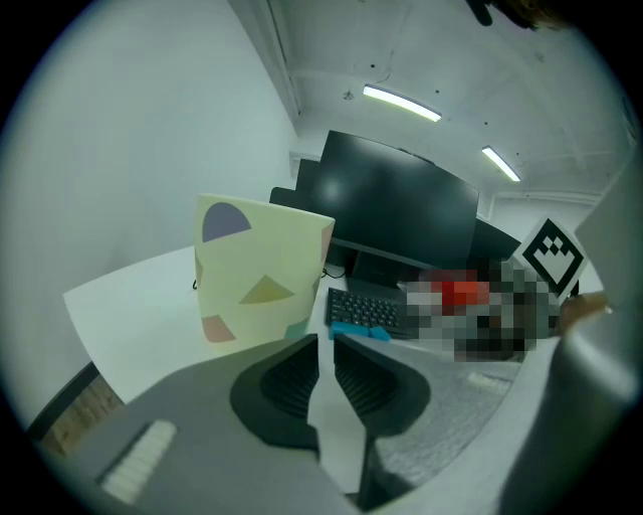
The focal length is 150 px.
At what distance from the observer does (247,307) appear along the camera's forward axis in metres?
0.135

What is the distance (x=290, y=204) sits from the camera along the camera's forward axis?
1.736 ft

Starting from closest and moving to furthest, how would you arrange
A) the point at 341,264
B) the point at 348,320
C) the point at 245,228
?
1. the point at 245,228
2. the point at 348,320
3. the point at 341,264

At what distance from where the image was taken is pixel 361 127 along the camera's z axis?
2.551 m

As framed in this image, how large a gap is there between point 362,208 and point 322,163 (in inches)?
6.56

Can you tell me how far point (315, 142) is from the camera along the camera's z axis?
272.6cm

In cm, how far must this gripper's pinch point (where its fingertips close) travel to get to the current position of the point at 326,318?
16.8

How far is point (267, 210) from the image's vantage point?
11.3cm

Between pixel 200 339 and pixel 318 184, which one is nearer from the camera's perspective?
pixel 200 339

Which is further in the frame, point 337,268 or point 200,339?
point 337,268

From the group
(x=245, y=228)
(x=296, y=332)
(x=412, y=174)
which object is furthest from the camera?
(x=412, y=174)

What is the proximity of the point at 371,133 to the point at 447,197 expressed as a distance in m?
3.348

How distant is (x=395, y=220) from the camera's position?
38.7cm

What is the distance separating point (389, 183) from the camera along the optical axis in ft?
1.219

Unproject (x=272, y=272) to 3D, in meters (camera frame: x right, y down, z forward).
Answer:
(-0.045, 0.012, 0.132)

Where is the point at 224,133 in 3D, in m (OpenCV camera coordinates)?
(-0.855, -1.097, 0.960)

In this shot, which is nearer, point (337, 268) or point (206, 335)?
point (206, 335)

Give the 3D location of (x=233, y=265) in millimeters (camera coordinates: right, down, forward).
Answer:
(-77, 6, 120)

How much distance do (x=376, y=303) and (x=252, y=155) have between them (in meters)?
2.030

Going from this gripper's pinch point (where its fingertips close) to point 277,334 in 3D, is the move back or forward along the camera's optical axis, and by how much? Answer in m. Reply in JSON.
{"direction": "forward", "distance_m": 0.050}

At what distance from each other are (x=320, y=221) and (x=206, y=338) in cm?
21.5

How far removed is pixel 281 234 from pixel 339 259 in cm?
46.2

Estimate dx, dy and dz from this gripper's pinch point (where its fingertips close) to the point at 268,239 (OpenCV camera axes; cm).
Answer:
(-5.2, -6.9, 1.1)

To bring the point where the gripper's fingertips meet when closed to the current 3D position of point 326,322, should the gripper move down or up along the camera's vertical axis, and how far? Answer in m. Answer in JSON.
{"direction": "down", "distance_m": 0.066}

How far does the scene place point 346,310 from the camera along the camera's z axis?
298 mm

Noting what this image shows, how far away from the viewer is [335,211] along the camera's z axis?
0.393 metres

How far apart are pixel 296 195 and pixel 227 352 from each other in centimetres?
50.6
